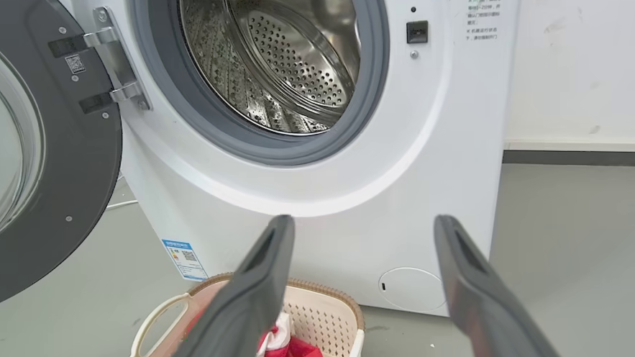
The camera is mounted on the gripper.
Operator: How much distance separates the camera from the white wall at pixel column 619, row 43?
Robot: Roughly 29.6 in from the viewpoint.
Operator: what's the real distance the metal hinge at pixel column 115, row 68 to the white wall at pixel column 619, row 43
Robot: It comes to 39.7 in.
Operator: How far away from the viewer does the metal hinge at pixel column 115, row 68 sit?
Robot: 21.0 in, roughly.
